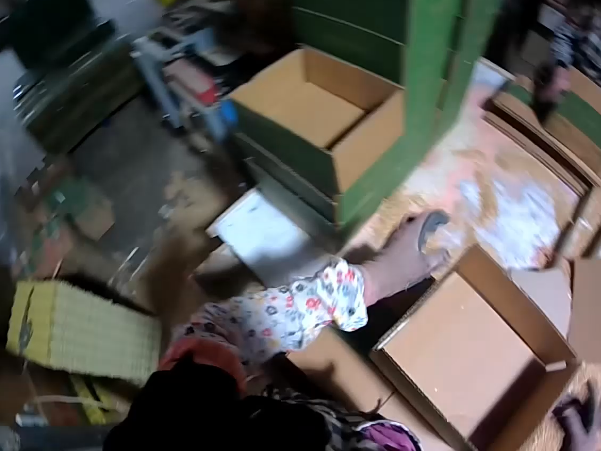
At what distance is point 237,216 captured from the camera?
0.810 meters

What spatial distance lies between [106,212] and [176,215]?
0.424 metres

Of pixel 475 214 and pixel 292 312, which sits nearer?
pixel 292 312

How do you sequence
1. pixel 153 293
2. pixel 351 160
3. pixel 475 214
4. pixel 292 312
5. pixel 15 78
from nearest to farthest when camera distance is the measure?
pixel 292 312
pixel 351 160
pixel 475 214
pixel 153 293
pixel 15 78

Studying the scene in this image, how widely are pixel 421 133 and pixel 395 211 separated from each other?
19.8 cm

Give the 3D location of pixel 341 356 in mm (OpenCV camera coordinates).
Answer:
(73, 225, 531)

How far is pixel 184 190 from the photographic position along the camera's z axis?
1.656 meters

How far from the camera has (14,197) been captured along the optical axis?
1579 mm

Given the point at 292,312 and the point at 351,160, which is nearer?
the point at 292,312

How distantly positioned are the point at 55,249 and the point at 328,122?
122.3 centimetres

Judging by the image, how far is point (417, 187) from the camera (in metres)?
0.810

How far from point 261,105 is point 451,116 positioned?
0.542 meters

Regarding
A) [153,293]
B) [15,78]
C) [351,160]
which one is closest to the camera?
[351,160]

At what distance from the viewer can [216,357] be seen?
26.3cm

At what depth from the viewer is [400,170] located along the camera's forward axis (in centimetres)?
74.5

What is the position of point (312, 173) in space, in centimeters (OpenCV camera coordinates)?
(1.8, -8.0, 50.1)

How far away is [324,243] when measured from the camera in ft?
2.320

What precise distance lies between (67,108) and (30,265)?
3.812ft

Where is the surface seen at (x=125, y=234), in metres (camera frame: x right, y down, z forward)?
(-0.959, 0.044, 1.617)

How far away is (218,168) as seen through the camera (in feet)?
5.187

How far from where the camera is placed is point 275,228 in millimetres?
767

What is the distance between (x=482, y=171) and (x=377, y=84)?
0.481 meters

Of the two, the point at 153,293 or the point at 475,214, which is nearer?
the point at 475,214
